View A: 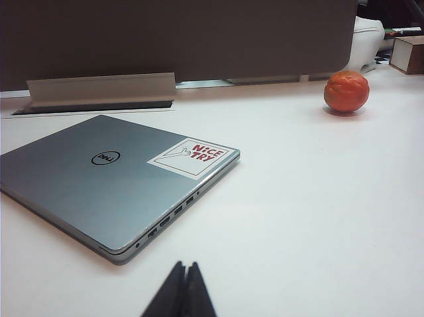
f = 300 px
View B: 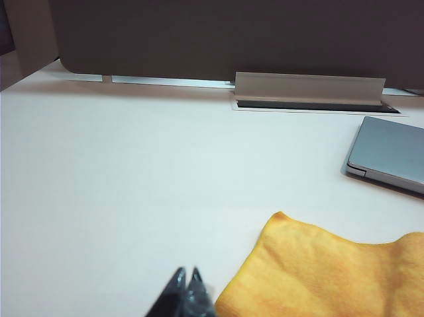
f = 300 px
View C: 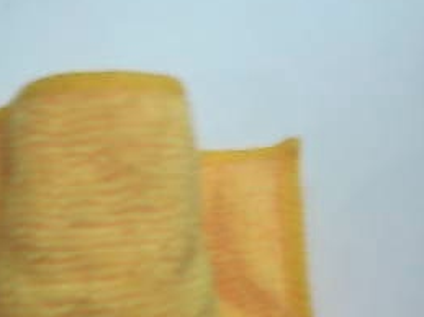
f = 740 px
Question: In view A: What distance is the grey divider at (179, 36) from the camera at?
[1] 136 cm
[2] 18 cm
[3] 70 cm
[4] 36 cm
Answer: 3

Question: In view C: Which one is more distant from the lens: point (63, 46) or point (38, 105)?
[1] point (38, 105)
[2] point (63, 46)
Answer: 2

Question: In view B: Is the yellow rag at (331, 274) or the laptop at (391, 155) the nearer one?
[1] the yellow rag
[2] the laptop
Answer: 1

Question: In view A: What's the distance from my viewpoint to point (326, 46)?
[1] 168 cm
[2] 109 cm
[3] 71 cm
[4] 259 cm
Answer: 3

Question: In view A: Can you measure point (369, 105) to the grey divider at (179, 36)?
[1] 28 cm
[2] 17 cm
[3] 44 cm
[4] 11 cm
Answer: 3

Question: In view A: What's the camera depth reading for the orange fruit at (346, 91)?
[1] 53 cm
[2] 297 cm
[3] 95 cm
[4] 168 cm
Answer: 1

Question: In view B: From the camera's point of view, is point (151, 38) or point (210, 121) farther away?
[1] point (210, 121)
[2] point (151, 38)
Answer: 2

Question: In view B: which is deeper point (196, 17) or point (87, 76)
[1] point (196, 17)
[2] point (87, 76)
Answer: 2

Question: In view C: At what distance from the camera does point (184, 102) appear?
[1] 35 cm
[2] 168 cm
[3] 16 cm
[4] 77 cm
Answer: 3

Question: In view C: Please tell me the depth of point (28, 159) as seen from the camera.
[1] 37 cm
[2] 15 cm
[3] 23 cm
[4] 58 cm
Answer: 2

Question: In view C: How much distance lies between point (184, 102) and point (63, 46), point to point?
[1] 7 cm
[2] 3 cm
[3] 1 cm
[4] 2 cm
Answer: 1

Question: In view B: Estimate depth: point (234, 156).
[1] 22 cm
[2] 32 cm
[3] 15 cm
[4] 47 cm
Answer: 4

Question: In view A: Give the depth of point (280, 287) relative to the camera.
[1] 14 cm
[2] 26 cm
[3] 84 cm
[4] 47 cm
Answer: 2

